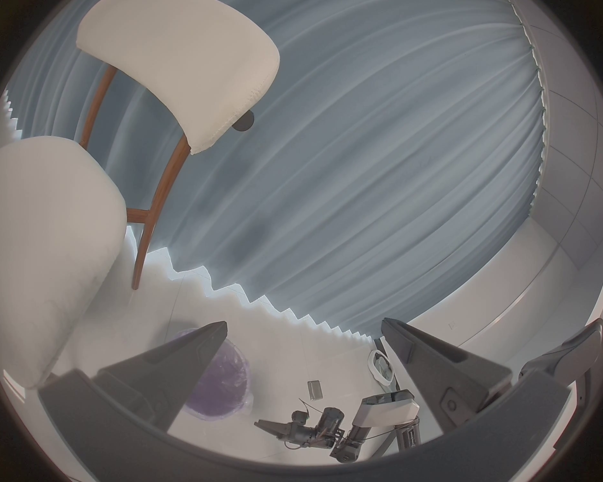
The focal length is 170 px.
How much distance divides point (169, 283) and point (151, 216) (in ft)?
1.420

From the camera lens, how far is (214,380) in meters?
0.354

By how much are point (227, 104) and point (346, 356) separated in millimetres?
1700

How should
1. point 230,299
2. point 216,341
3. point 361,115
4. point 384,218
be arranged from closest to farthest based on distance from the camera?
point 216,341, point 361,115, point 384,218, point 230,299

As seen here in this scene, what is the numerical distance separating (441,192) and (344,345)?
142.7 centimetres

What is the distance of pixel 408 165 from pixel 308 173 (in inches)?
15.88

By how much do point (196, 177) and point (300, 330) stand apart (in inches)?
42.14

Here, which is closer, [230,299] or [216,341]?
[216,341]

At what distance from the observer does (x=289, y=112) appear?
15.08 inches

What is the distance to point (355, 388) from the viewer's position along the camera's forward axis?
1.034 metres

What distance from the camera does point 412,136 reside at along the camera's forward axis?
0.413 metres

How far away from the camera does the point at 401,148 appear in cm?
51.9

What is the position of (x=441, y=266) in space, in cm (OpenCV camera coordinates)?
(106.7, 19.0, 102.3)

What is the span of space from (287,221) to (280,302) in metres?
0.597

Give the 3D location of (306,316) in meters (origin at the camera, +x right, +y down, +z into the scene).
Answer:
(0.041, 0.586, 1.224)

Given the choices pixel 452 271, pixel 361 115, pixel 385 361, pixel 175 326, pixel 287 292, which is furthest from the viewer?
pixel 385 361

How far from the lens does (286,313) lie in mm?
1077

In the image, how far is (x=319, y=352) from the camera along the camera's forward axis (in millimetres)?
1045

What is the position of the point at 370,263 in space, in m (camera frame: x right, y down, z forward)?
(0.388, 0.127, 0.887)

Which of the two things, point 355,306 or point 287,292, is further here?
point 355,306

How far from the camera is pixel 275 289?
3.131 ft

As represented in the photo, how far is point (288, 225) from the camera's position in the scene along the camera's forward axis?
1.859ft

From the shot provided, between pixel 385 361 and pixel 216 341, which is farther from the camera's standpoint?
pixel 385 361
